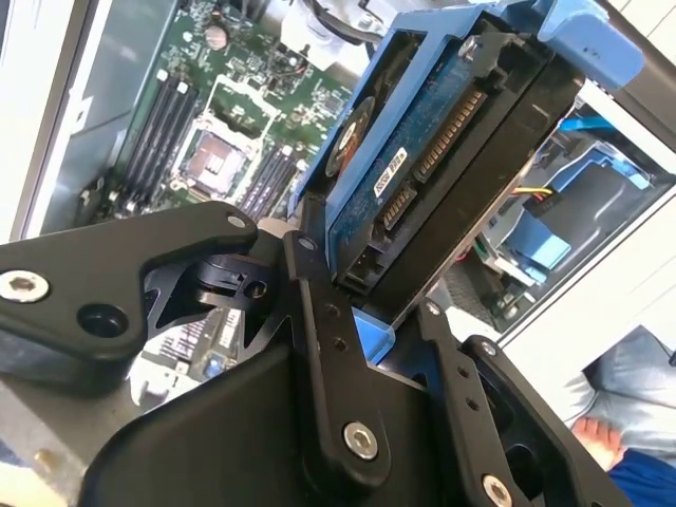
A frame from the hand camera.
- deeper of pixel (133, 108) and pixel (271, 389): Pixel (133, 108).
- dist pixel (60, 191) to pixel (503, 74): 384 mm.
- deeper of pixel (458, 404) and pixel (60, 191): Pixel (60, 191).
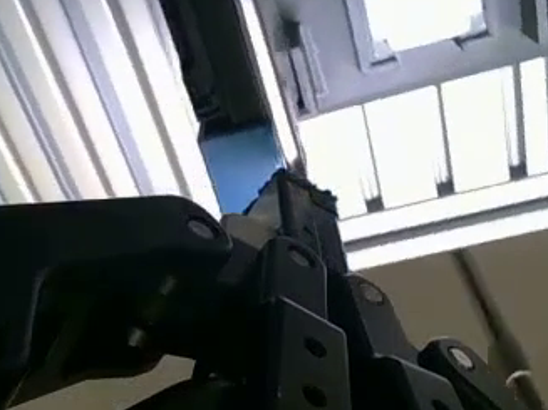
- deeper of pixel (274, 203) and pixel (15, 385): Pixel (274, 203).
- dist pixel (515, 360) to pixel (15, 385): 541 mm.
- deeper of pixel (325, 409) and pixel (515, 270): Pixel (515, 270).
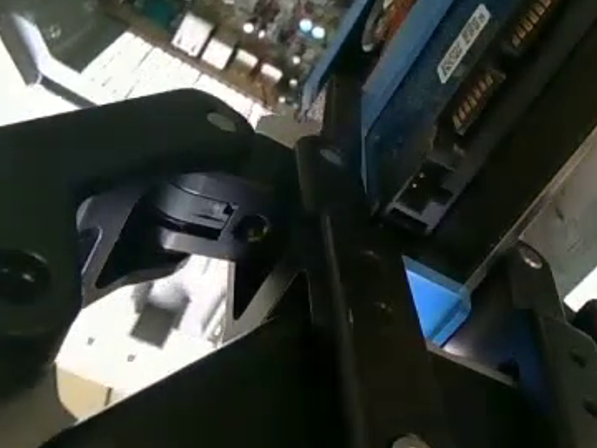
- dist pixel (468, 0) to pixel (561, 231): 291 mm.
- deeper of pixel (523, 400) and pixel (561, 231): Pixel (561, 231).
